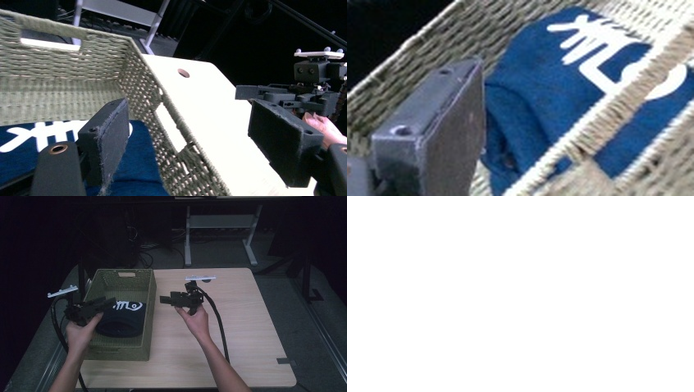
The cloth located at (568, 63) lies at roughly 0.318 m from the camera.
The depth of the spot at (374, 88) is 0.409 m.
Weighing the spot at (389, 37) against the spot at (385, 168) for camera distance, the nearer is the spot at (385, 168).
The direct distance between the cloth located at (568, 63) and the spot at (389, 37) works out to 0.779 m.
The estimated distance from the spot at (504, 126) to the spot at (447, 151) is 0.223 m.
